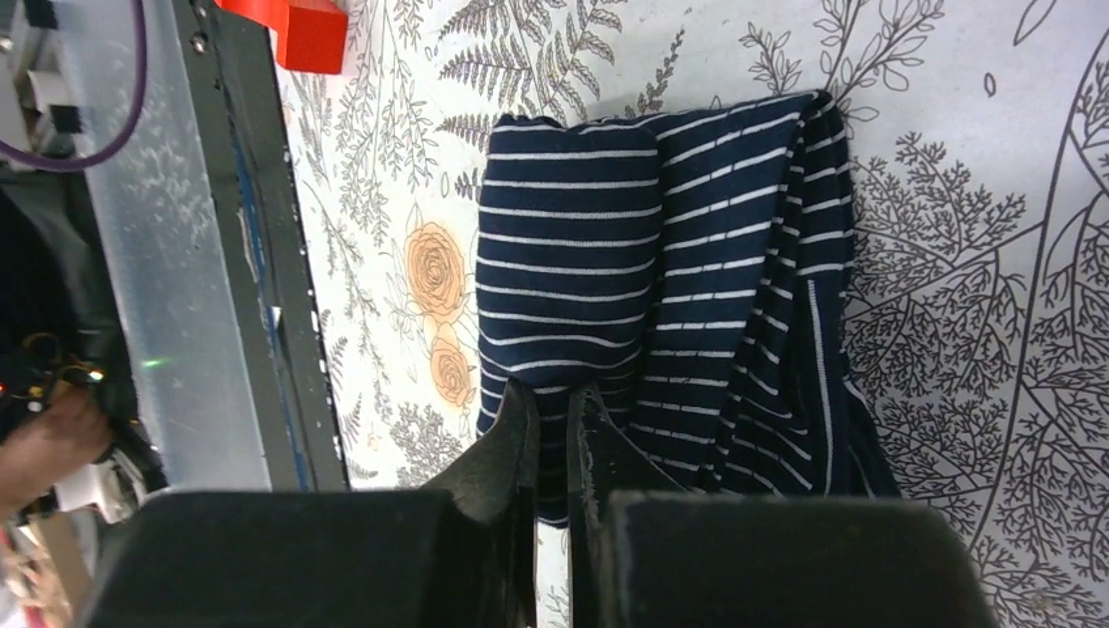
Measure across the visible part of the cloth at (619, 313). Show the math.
Physical span ≈ 8.4 cm
Opposite edges: (479, 325), (843, 294)
Span in the image = sqrt((843 - 479)^2 + (325 - 294)^2) = 365 px
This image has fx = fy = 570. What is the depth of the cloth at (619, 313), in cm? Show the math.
Distance = focal length * physical span / span in the image = 570 * 8.4 / 365 = 13.1 cm
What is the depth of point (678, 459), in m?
0.132
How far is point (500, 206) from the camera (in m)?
0.136
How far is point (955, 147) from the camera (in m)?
0.105
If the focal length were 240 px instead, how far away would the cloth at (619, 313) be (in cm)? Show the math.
Distance = focal length * physical span / span in the image = 240 * 8.4 / 365 = 5.5 cm
